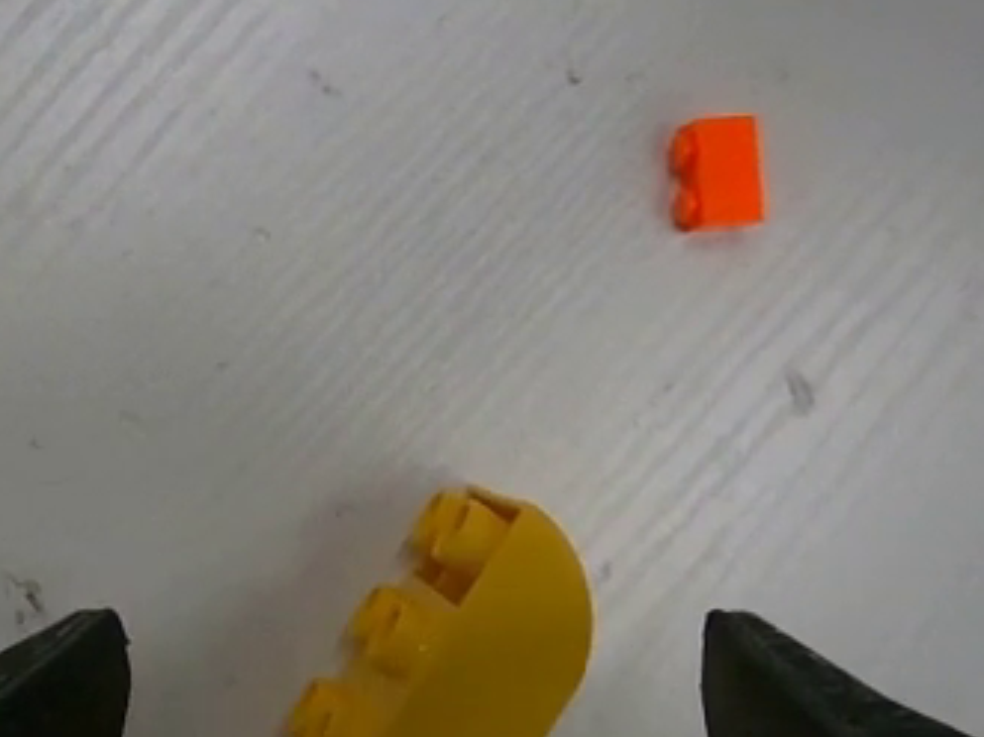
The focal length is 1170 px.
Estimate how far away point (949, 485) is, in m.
0.19
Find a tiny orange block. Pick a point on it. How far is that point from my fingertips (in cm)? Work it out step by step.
Where the fingertips would meet: pixel (405, 636), depth ≈ 14.9 cm
Tiny orange block: pixel (717, 150), depth ≈ 17.1 cm
Forward = object depth - fingertip depth = 17.1 - 14.9 = 2.2 cm
Right of the fingertips ≈ 4.5 cm
Down from the fingertips ≈ -6.9 cm
Straight-line distance = √(forward² + right² + down²) = √(2.2² + 4.5² + (-6.9)²) = 8.5 cm
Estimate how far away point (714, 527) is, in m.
0.18
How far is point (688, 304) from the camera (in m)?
0.18
